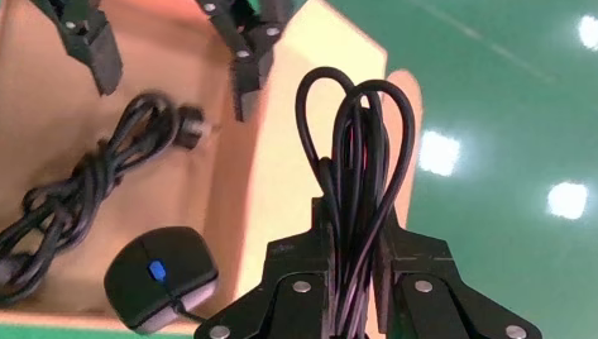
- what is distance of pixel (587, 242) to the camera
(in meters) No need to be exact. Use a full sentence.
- The range from the camera to pixel (587, 242) is 0.78 m.
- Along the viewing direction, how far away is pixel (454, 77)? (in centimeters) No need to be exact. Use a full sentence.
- Pixel (454, 77) sits 63 cm from the camera.
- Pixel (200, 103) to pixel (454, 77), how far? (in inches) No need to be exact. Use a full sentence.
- The straight-line distance between pixel (200, 103) and pixel (454, 77) is 12 in.
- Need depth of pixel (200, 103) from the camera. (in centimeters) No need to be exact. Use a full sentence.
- The camera is separated from pixel (200, 103) by 46 cm.
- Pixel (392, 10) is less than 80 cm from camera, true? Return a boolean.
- True
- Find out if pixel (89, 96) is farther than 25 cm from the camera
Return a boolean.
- True
